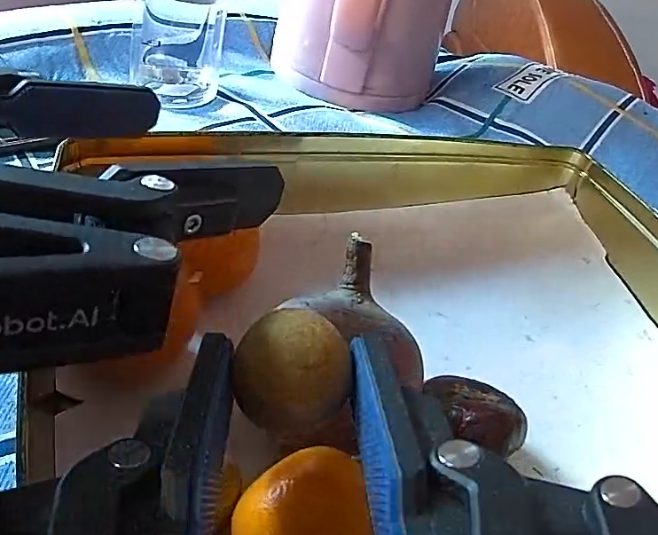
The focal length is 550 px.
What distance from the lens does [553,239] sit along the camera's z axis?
0.949ft

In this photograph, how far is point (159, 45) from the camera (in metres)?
0.321

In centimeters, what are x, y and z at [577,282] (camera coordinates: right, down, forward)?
(13.2, 1.0, 26.8)

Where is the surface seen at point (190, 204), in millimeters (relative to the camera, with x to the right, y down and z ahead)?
(-30, -13, 113)

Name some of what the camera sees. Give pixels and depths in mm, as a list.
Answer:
- tan-brown round fruit (292, 370): 108 mm

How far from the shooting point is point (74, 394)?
159mm

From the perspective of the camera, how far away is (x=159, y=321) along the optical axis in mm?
86

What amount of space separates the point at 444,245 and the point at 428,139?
5.2 cm

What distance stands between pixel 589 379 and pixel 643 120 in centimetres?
25.7

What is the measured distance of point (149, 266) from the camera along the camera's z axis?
0.080 meters

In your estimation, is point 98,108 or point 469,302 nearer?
point 98,108

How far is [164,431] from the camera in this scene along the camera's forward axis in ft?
0.290

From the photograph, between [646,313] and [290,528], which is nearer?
[290,528]

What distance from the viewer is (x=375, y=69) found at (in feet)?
1.258

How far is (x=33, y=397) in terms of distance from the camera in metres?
0.132

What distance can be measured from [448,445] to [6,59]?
1.256ft

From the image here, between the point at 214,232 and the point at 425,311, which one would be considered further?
the point at 425,311

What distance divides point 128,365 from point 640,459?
0.200m
